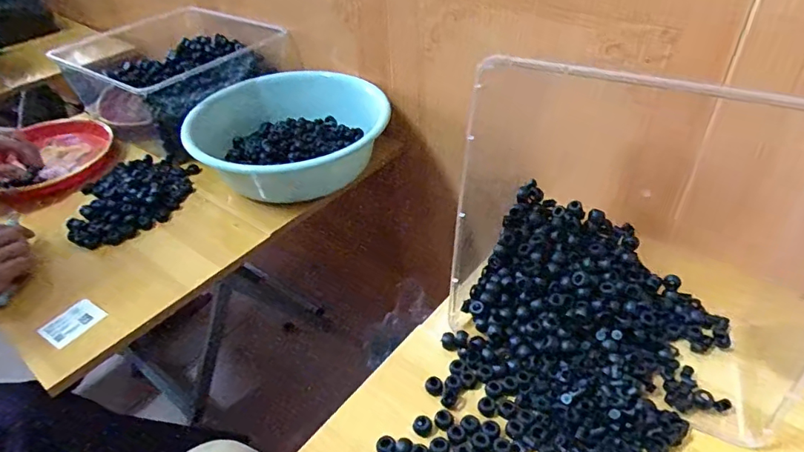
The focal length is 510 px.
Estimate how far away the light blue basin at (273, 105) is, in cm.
79.1
